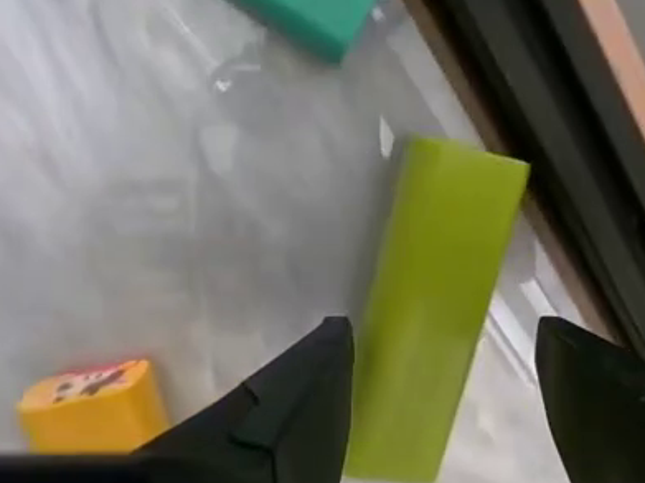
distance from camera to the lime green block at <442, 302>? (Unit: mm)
Roughly 104 mm
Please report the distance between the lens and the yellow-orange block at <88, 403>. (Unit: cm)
Roughly 11.5 cm
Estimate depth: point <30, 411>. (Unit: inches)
Roughly 4.4 in
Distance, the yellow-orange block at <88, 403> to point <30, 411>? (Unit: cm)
Roughly 1.0 cm
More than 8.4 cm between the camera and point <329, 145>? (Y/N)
Y
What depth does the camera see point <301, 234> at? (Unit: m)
Roughly 0.125 m
